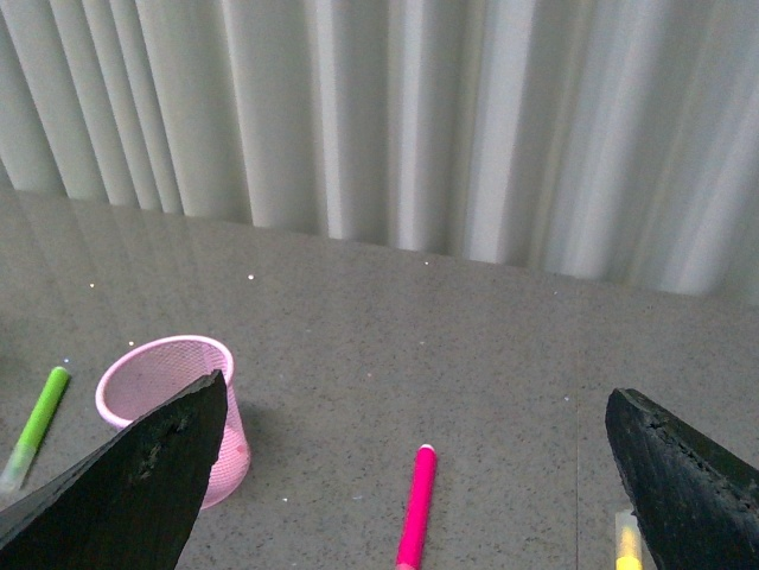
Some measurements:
> Taking image rows numbered from the bottom, is the row of the pink pen @ x=412, y=539 minus the row of the cup @ x=161, y=367 positive or negative?
negative
> If the picture loses rows of pixels from its top, does the pink pen @ x=412, y=539 outlast the cup @ x=161, y=367?
yes
> Panning a tight window horizontally from the cup @ x=161, y=367 toward the pink pen @ x=412, y=539: is that a pan to the right or left?
right
> If a cursor moved straight across the picture from left to right, would it pass the green marker @ x=36, y=428 before the cup @ x=161, y=367?
yes
> Which of the green marker @ x=36, y=428 or the pink pen @ x=412, y=539 could be slid left, as the camera sees it, without getting any closer to the other?
the green marker
